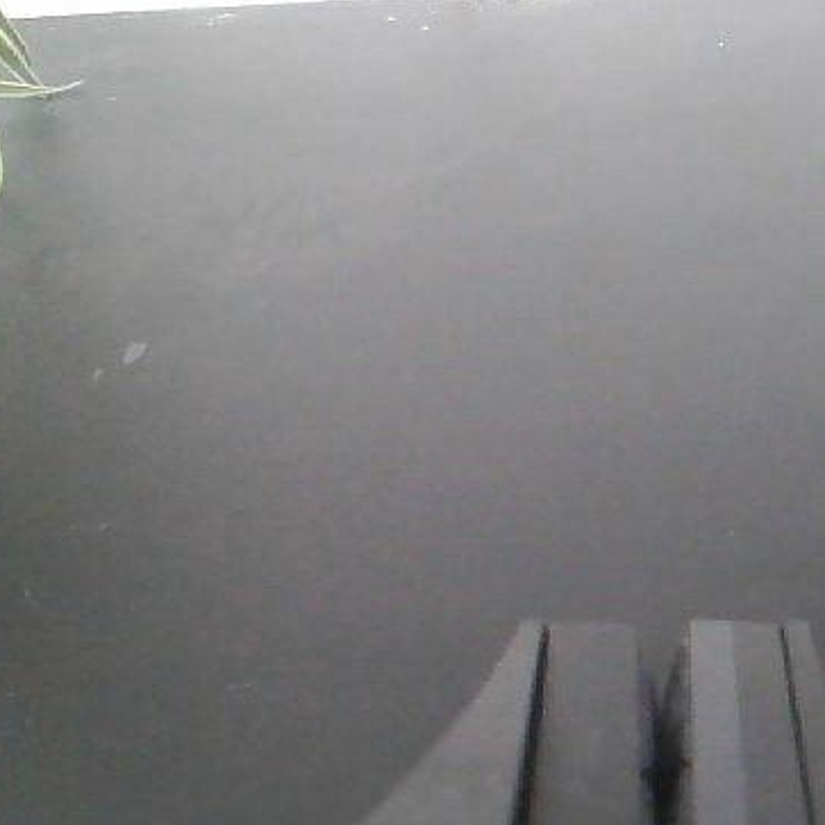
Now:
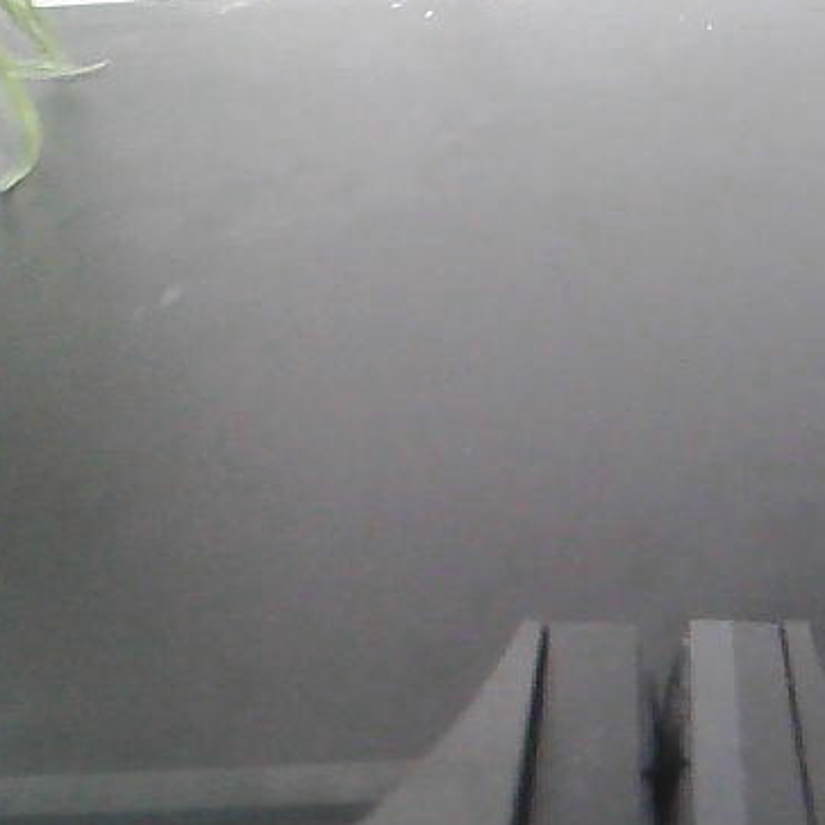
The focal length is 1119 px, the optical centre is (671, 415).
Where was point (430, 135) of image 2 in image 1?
[424, 163]
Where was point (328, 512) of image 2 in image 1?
[302, 613]
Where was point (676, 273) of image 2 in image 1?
[690, 324]
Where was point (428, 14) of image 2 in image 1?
[423, 28]
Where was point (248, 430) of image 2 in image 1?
[216, 510]
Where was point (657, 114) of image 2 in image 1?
[667, 141]
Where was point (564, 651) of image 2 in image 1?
on the gripper
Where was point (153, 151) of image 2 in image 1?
[127, 179]
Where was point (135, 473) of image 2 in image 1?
[87, 562]
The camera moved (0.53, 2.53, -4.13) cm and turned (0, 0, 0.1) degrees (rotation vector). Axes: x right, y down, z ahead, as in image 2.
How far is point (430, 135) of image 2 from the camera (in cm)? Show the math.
Same point in image 1: (424, 163)
Lens distortion: small
Without the rotation = (424, 163) rotated by (0, 0, -0.1) degrees = (424, 163)
Disparity in y = 163 - 135 = 28 px
Pixels from centre = 163 - 415 = -252 px
Depth = (focal length * move down - pixels from centre * move ahead) / disparity = (1119 * 2.53 - (-252) * (-4.13)) / 28 = (2831.07 - 1040.76) / 28 = 1790.31 / 28 = 63.9 cm
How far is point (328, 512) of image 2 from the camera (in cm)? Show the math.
Same point in image 1: (302, 613)
Lens distortion: small
Without the rotation = (302, 613) rotated by (0, 0, -0.1) degrees = (302, 614)
Disparity in y = 614 - 512 = 102 px
Pixels from centre = 614 - 415 = 199 px
Depth = (focal length * move down - pixels from centre * move ahead) / disparity = (1119 * 2.53 - 199 * (-4.13)) / 102 = (2831.07 - (-821.87)) / 102 = 3652.94 / 102 = 35.8 cm
